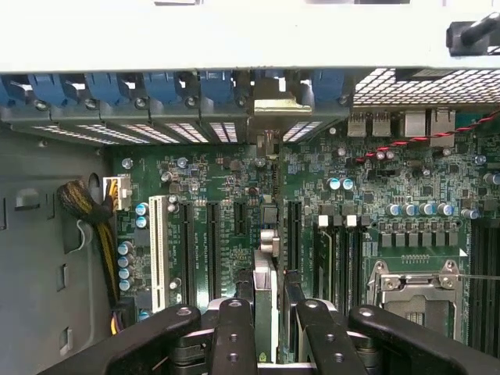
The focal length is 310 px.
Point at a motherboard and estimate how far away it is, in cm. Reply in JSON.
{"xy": [373, 222], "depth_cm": 23.6}
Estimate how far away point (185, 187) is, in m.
0.232
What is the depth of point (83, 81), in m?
0.119
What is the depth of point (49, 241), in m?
0.167
